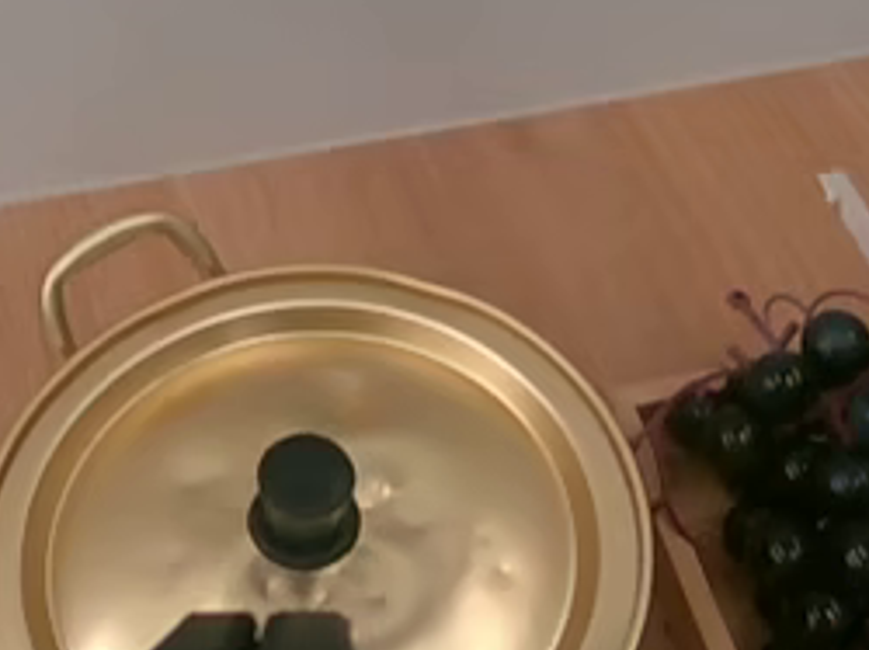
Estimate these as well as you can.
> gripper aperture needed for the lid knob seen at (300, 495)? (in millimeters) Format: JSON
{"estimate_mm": 24}
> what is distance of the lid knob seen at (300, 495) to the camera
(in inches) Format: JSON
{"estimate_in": 12.4}
